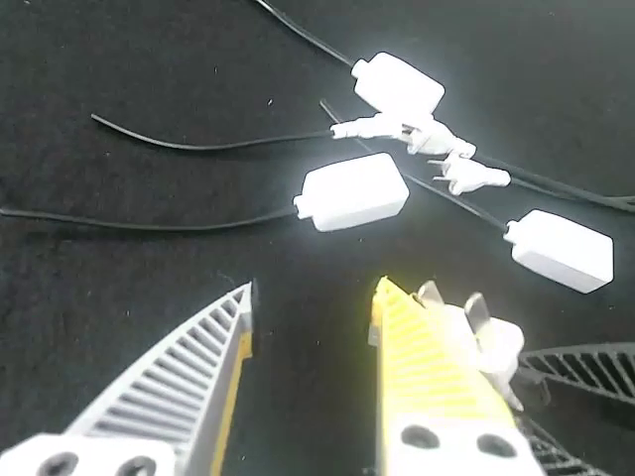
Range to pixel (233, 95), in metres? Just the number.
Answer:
0.256
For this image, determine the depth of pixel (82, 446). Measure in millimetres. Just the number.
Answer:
69
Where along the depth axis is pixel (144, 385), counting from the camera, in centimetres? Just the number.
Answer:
8.5
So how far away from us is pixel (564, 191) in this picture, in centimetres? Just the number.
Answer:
27.7
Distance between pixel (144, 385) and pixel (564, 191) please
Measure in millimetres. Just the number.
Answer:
274
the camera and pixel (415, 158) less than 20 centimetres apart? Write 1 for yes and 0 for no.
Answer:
0
